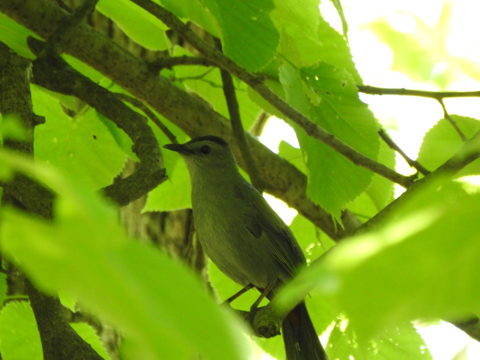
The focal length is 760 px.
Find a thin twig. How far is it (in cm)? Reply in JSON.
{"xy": [239, 127], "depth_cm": 48.3}
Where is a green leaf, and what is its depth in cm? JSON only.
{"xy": [339, 122], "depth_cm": 43.7}
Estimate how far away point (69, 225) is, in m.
0.202
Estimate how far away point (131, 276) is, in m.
0.203
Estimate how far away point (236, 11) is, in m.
0.373
